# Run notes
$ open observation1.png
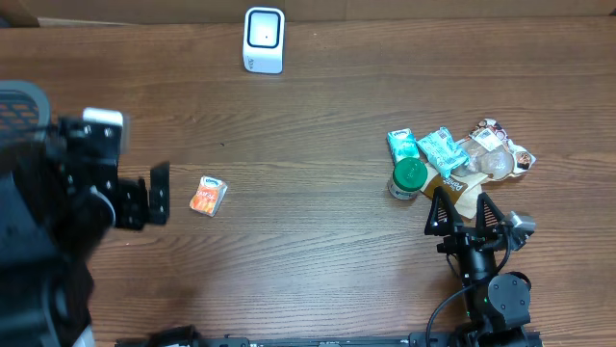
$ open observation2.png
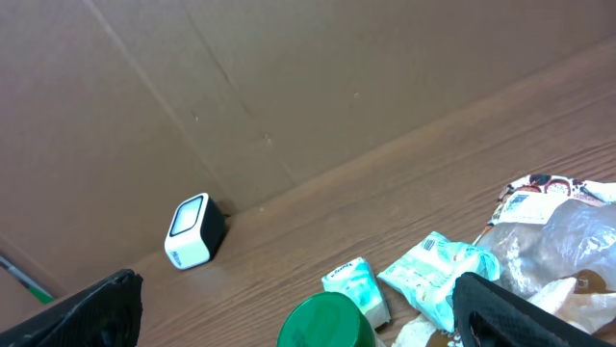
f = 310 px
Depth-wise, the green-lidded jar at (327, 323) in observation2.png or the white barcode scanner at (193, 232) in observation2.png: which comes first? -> green-lidded jar
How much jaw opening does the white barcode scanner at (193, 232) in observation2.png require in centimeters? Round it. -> 11
